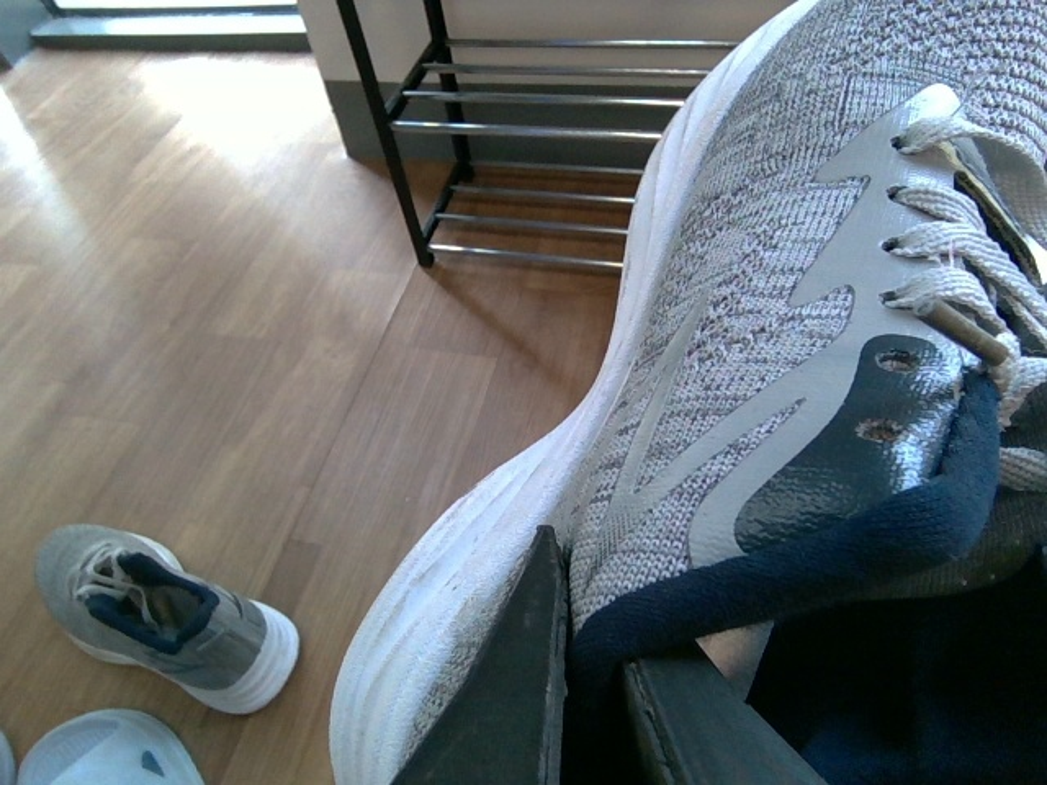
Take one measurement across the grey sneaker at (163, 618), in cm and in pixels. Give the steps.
True size ≈ 24.7 cm
Edge pixels: (38, 556), (286, 680)
Apparent size = √((286 - 38)² + (680 - 556)²) = 277 px
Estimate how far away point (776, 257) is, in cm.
10.2
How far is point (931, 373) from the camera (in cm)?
7.4
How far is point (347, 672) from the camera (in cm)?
12.5
